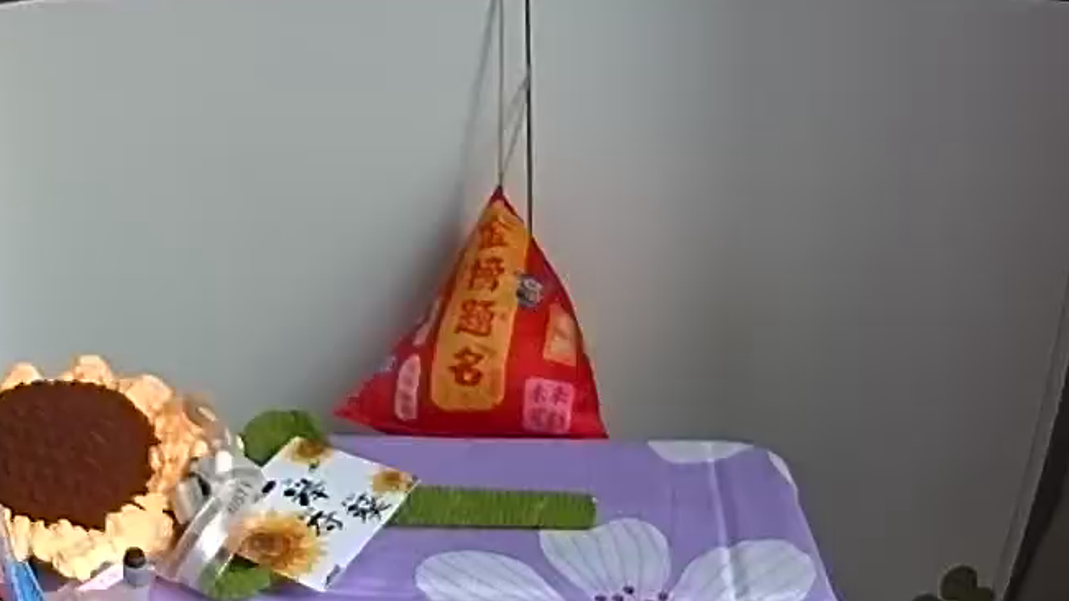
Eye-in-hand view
**Question:** 3.6 cm of clearance, enough for the small card?
**Answer:** No

**Question:** Not the pixel distance, the real one: how far is the small card at (325, 501) from the crochet sunflower at (87, 450)?
**Answer:** 14.3 cm

